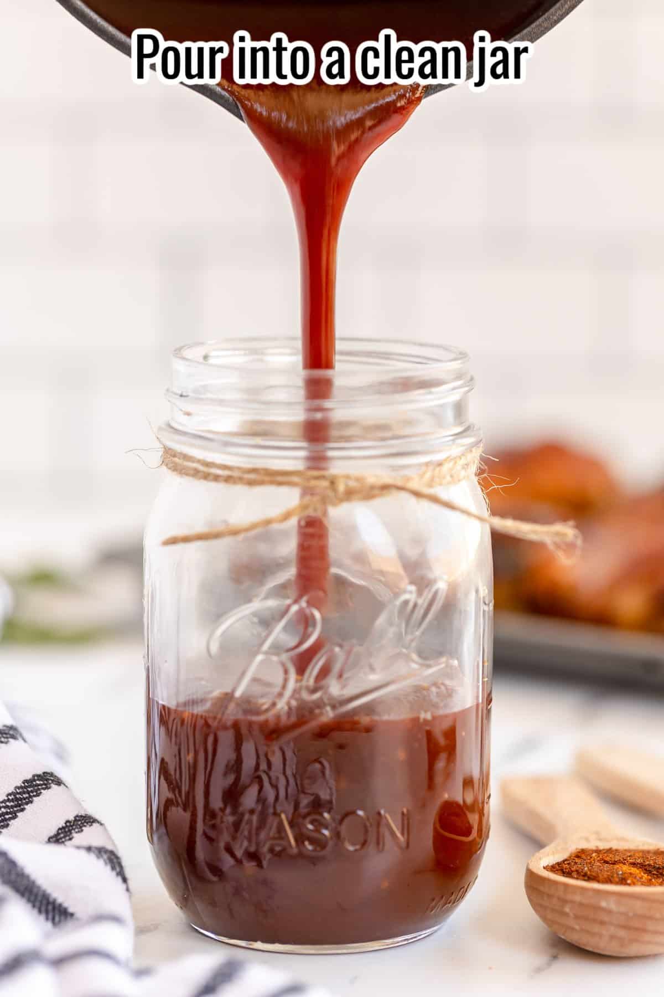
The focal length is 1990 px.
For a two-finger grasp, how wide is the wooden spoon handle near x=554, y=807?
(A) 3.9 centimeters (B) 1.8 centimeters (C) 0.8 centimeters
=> (B) 1.8 centimeters
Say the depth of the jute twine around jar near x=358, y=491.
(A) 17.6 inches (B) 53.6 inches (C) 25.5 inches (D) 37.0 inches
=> (A) 17.6 inches
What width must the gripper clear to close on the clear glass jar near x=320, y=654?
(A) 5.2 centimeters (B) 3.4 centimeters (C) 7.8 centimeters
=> (C) 7.8 centimeters
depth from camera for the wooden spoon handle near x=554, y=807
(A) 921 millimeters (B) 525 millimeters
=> (B) 525 millimeters
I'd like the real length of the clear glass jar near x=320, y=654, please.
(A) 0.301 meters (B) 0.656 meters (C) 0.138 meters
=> (C) 0.138 meters
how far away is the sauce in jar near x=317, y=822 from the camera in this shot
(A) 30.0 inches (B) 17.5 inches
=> (B) 17.5 inches
